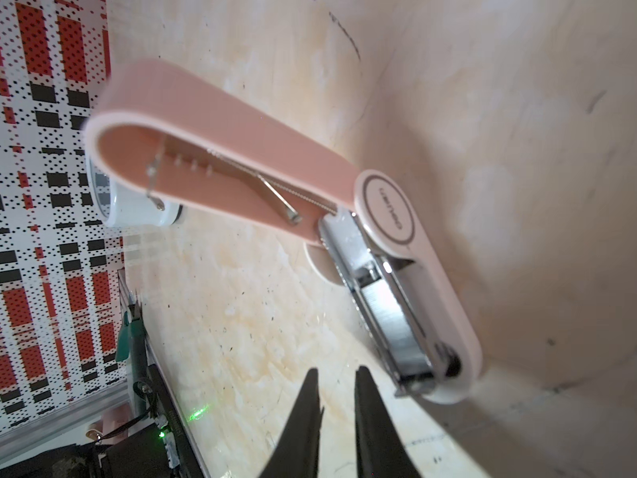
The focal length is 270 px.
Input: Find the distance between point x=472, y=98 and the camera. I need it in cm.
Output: about 7 cm
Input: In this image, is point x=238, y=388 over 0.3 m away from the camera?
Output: no
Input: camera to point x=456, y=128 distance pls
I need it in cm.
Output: about 7 cm
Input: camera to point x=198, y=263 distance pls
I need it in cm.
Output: about 22 cm
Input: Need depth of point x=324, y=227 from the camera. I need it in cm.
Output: about 8 cm
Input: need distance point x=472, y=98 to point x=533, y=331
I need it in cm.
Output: about 6 cm
